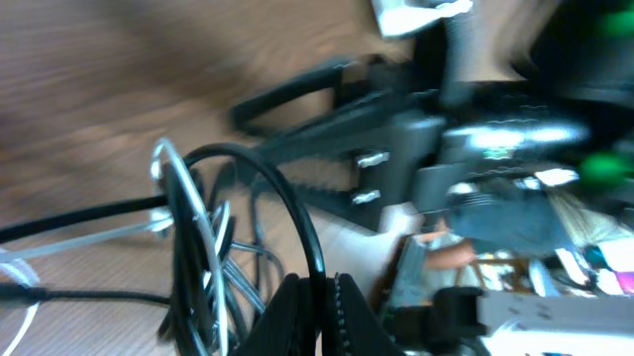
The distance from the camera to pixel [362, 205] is 150 mm.
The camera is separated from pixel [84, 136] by 292 mm.
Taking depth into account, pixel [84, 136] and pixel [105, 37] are 120 mm apart.
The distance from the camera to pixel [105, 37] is 335 mm.
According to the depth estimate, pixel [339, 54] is 715 mm from the camera.
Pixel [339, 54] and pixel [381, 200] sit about 637 mm from each other.
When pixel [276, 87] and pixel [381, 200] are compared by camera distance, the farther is pixel [276, 87].
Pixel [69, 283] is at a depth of 252 mm.
